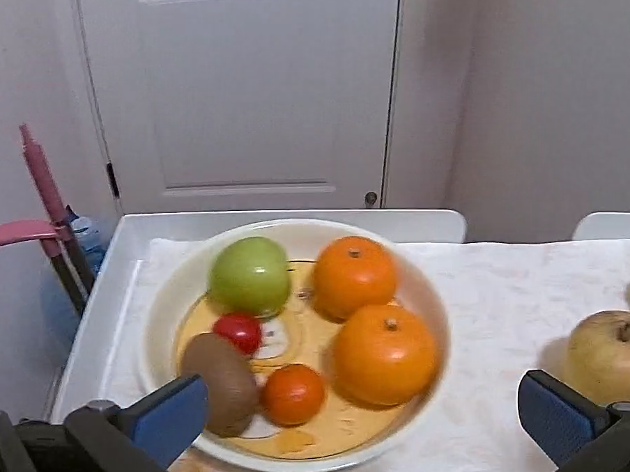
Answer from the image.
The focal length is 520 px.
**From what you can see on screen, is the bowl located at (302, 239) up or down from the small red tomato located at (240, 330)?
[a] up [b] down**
a

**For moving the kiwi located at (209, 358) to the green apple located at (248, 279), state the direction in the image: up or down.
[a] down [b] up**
b

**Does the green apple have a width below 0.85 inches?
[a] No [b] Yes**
a

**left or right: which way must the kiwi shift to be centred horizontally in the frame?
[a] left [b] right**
b

